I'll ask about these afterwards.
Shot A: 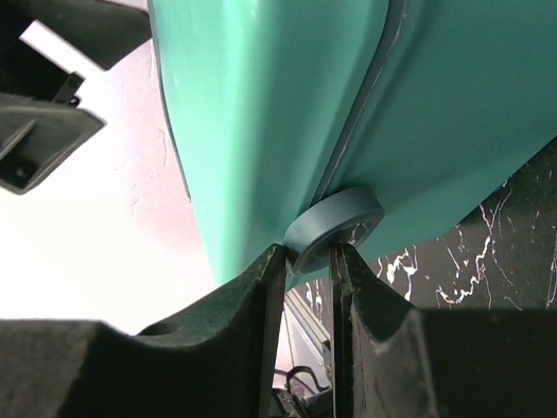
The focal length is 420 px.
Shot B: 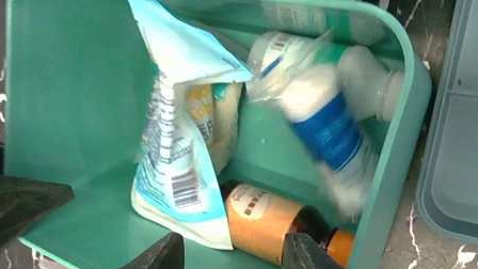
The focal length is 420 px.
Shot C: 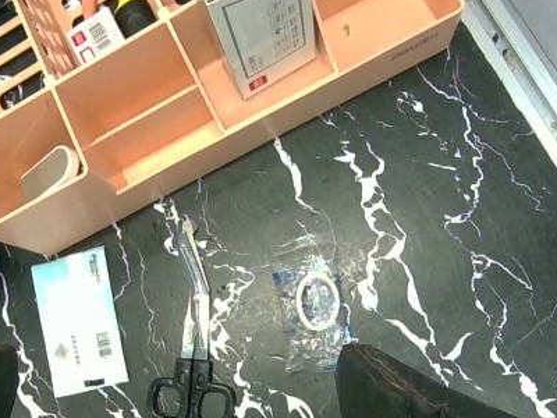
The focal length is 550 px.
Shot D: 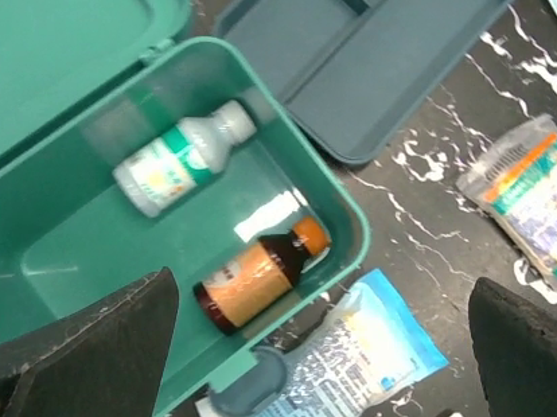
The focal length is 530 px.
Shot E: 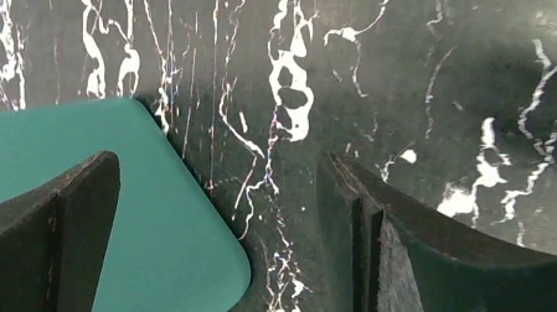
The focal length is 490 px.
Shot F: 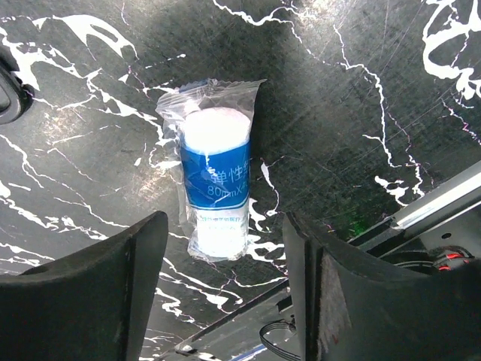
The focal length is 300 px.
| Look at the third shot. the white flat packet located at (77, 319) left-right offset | 84 millimeters left. |
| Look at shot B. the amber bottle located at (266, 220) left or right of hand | Right. |
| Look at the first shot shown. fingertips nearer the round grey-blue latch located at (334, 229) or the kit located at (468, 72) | The round grey-blue latch. |
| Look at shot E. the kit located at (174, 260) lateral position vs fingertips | 26 millimeters left. |
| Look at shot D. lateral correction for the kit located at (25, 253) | Left. |
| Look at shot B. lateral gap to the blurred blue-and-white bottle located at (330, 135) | 46 millimeters right. |
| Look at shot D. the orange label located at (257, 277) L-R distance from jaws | 45 millimeters left. |
